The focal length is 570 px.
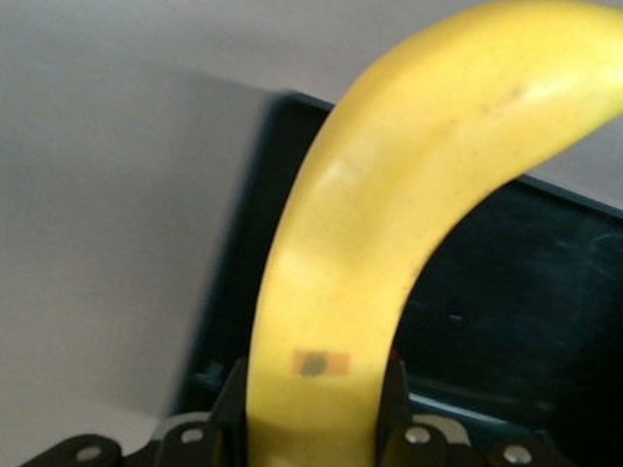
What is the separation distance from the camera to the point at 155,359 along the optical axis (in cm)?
42.6

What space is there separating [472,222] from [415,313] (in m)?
0.076

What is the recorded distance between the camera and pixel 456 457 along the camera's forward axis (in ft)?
0.388

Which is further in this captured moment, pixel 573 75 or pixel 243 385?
pixel 243 385

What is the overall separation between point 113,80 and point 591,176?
319 mm

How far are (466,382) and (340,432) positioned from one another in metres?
0.306

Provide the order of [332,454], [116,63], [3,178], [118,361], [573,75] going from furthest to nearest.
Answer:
[118,361] → [3,178] → [116,63] → [332,454] → [573,75]

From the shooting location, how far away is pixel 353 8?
34.4 cm

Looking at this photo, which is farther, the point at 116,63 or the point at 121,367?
the point at 121,367

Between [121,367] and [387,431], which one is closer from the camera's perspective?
[387,431]

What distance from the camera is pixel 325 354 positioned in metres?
0.128

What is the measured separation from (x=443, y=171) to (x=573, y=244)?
0.303 meters

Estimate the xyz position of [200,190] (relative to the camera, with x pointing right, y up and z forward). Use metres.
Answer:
(-0.073, 0.029, 0.386)

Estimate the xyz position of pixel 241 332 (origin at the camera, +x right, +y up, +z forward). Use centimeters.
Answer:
(-4.8, -6.9, 41.2)

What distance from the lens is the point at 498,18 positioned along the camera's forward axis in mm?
112

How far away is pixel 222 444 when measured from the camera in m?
0.121

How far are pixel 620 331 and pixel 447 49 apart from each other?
35.7 cm

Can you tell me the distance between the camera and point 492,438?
0.421 meters

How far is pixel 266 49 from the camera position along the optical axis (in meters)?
0.356

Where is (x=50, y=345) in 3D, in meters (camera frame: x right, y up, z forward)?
(-0.186, -0.080, 0.428)

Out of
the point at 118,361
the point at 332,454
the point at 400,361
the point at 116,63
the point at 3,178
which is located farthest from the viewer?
the point at 118,361

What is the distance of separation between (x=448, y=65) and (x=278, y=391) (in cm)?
8.0

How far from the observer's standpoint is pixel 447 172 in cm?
11.5
